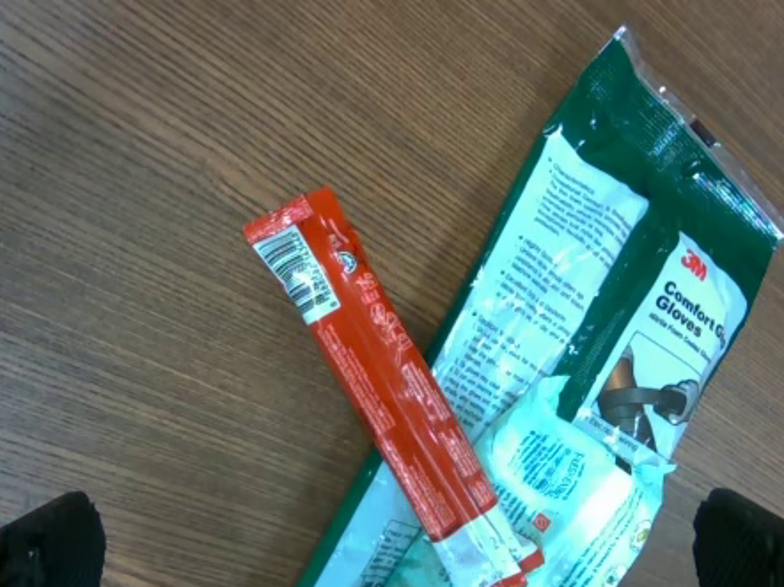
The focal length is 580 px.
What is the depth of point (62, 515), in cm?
8.1
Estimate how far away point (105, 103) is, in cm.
17.2
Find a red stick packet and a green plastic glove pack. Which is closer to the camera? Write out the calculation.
Red stick packet: pixel (304, 238), depth ≈ 19.2 cm
Green plastic glove pack: pixel (591, 327), depth ≈ 23.0 cm
Compare the depths: 19.2 < 23.0
Closer: red stick packet
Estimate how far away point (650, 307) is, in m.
0.237
